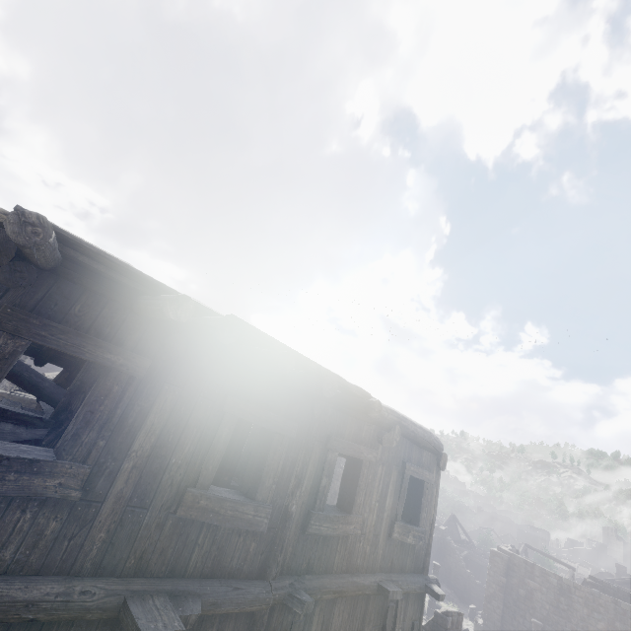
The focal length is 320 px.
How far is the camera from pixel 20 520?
8.97ft

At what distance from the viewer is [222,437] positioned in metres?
4.05

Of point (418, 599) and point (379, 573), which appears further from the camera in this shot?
point (418, 599)

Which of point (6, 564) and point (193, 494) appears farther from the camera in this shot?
point (193, 494)

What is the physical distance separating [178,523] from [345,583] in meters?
3.22

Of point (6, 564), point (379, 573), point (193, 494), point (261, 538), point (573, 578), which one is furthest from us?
point (573, 578)

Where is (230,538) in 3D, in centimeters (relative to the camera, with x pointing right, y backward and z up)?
(-109, -403, -285)

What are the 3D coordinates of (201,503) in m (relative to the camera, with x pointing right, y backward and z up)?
(-1.35, -3.73, -2.22)

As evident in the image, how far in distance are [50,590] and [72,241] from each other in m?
3.01

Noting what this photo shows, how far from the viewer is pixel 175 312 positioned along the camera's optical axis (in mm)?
2605

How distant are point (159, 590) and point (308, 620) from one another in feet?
8.50

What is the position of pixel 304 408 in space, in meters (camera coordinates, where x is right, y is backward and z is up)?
(-0.18, -5.08, -1.50)

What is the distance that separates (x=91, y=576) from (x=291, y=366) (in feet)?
9.00

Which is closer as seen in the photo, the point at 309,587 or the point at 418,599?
the point at 309,587

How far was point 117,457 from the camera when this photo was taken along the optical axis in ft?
10.8

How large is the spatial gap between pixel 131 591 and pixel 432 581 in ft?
21.5

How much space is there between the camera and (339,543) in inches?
208

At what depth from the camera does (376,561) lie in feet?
19.2

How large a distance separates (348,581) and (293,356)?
4.44m

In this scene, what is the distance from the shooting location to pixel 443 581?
35062 mm

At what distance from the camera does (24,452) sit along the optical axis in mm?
2875

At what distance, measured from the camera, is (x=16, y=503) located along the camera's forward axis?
2.73m

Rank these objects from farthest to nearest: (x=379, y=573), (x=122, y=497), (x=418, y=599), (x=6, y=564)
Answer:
(x=418, y=599)
(x=379, y=573)
(x=122, y=497)
(x=6, y=564)
